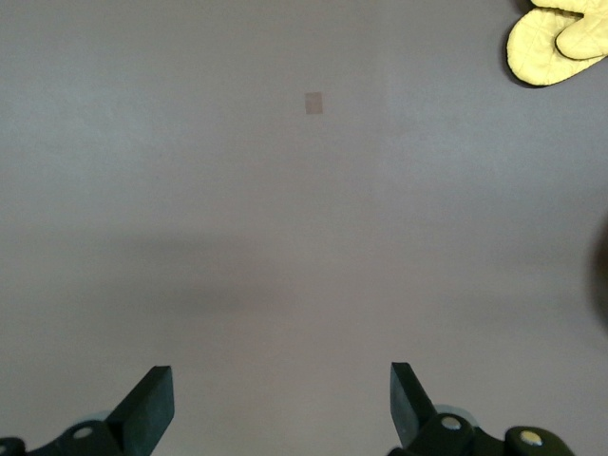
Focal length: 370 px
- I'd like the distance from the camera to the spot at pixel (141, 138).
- Around 52.8 cm.
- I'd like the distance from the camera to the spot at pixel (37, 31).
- Around 51.1 cm.
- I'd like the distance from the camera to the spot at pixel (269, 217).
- Around 53.8 cm.
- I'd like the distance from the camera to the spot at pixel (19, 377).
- Around 59.1 cm.
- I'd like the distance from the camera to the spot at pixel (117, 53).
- Around 51.2 cm.
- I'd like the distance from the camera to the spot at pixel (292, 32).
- Around 50.1 cm.
